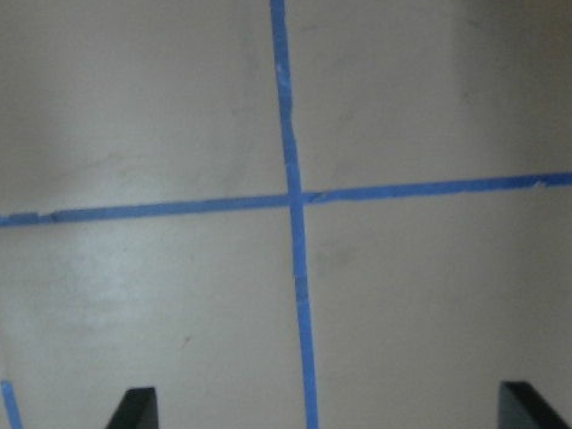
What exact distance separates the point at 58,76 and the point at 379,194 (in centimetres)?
23.9

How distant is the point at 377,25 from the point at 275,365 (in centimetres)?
26.9

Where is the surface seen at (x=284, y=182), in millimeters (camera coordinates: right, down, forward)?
(-1, -23, 403)

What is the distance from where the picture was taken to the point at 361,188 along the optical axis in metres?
0.405

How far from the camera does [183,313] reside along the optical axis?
0.437 m

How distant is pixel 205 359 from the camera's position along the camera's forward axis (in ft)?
1.476

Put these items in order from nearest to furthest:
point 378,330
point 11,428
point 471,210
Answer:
point 471,210
point 378,330
point 11,428

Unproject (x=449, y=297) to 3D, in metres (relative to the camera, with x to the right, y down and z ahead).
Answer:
(0.126, 0.063, 0.433)

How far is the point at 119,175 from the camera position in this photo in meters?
0.402

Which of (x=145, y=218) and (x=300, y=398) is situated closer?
(x=145, y=218)

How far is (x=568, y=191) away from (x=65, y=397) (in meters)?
0.423

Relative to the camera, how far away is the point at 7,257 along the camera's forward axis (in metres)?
0.422

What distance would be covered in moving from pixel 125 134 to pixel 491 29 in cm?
26.0

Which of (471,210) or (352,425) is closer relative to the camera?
(471,210)

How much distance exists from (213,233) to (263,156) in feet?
0.227

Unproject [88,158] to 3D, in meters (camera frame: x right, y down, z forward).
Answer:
(-0.141, -0.040, 0.398)

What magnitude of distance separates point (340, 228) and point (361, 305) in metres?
0.066

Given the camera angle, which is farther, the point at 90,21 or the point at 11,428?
the point at 11,428

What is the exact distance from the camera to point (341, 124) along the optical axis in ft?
1.281

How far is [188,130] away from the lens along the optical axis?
392 millimetres

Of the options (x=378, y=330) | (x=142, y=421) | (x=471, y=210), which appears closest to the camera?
(x=142, y=421)

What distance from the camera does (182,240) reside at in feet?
1.370

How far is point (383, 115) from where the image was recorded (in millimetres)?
388
